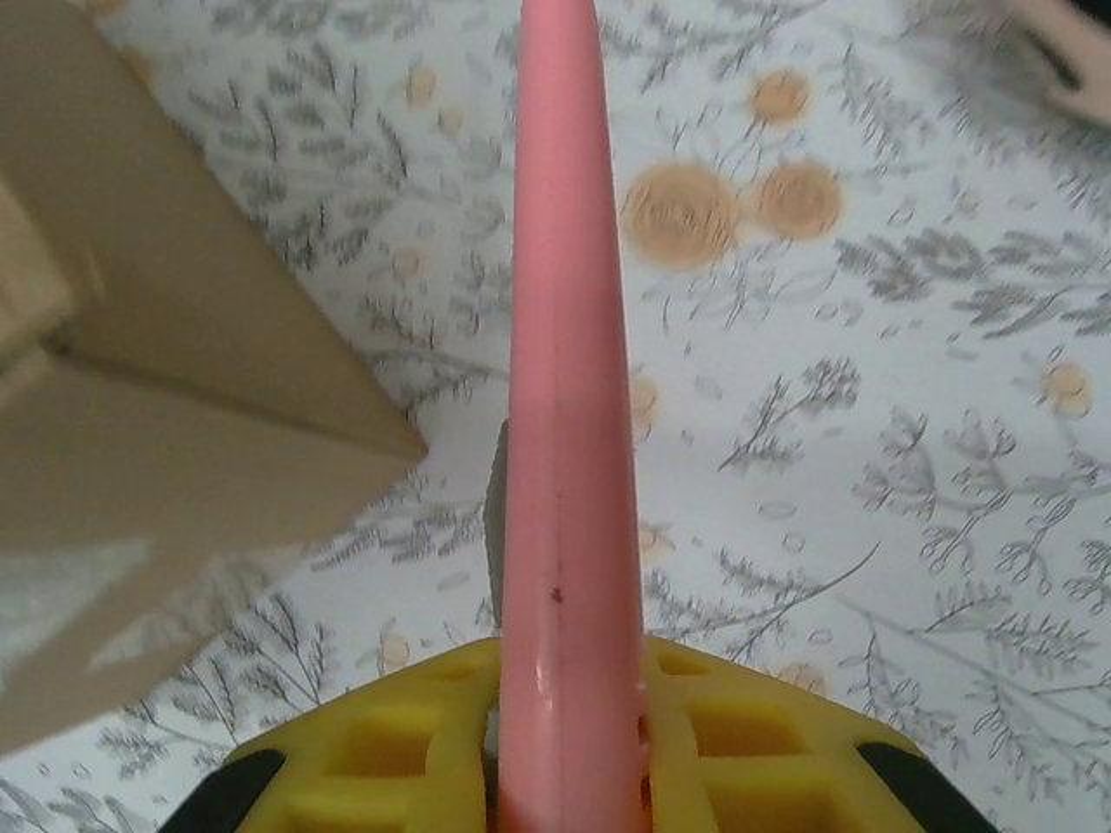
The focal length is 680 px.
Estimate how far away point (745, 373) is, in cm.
22.6
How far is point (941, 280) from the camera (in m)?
0.225
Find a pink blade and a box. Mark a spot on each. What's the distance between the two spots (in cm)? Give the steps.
Pink blade: at (573, 637), depth ≈ 6.1 cm
Box: at (198, 432), depth ≈ 10.6 cm
Offset in the image plane ≈ 6.0 cm
Depth offset = 10.6 - 6.1 = 4.5 cm
Straight-line distance = √(offset in the image plane² + depth offset²) = √(6.0² + 4.5²) = 7.5 cm
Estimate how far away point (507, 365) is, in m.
0.233
